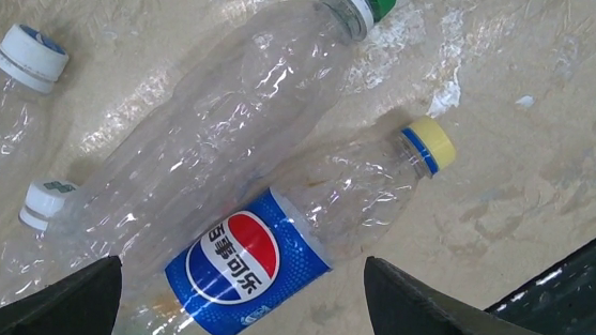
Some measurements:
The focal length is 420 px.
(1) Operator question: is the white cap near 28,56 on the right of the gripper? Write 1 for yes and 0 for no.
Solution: 0
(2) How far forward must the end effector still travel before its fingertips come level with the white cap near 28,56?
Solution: about 11.1 cm
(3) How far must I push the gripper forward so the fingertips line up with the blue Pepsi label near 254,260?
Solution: about 4.1 cm
